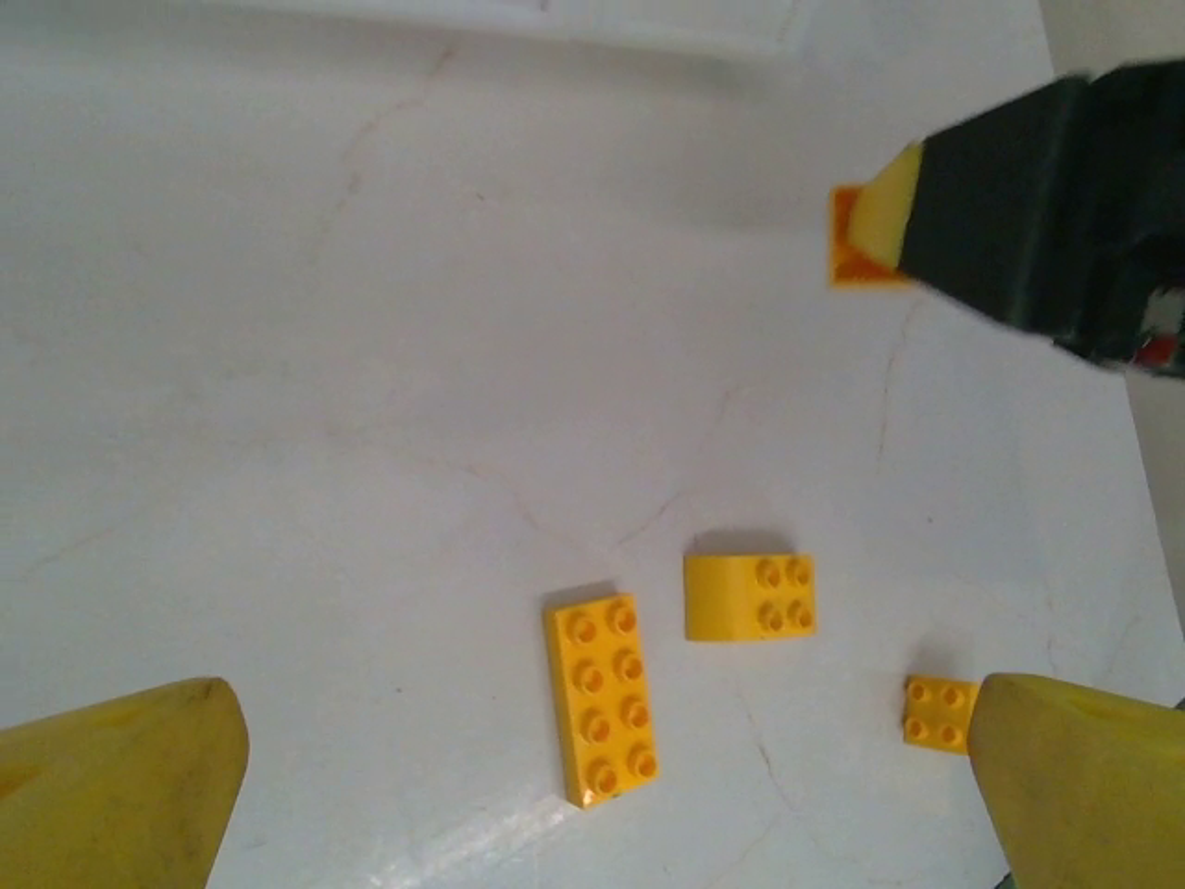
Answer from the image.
Q1. If the held lego located at (845, 269) is towed to the left on screen, is it being pulled toward the long yellow brick located at (602, 699)?
A1. yes

Q2. To move the view from the long yellow brick located at (602, 699) over to the held lego located at (845, 269), should the frame pan right or left?
A2. right

